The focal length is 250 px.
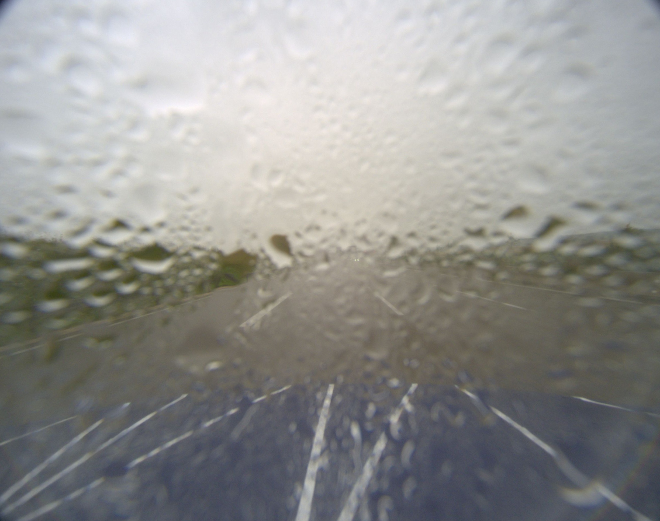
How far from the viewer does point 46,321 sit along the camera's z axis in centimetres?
589

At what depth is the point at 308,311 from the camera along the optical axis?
7.62 meters

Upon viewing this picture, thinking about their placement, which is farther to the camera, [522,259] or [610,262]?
[522,259]

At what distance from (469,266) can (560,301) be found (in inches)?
429

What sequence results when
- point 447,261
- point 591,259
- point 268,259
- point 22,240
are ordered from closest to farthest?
point 591,259 → point 22,240 → point 447,261 → point 268,259

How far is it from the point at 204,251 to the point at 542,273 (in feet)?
95.7

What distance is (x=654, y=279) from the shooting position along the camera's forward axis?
25.2 feet

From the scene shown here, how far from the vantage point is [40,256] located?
36.8ft

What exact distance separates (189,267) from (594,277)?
79.6ft

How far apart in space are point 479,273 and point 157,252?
79.6 ft

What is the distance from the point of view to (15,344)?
242 inches

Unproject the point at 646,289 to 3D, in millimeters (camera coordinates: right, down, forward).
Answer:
(10265, 954, 7848)

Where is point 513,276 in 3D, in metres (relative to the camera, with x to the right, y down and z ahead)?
(10.46, 0.93, 13.88)

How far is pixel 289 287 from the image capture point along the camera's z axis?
15.2 m

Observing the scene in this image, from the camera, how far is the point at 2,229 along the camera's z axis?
1125cm

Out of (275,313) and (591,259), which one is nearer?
(275,313)

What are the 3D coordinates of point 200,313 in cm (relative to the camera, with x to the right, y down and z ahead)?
(-429, 177, 817)

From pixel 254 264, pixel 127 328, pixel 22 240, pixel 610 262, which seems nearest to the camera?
pixel 127 328

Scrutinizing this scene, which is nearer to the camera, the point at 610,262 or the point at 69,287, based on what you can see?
the point at 610,262

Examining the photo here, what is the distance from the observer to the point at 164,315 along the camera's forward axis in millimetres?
8111

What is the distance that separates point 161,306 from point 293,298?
5652mm

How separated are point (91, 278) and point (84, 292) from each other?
137cm

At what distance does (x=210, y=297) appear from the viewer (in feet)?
38.8
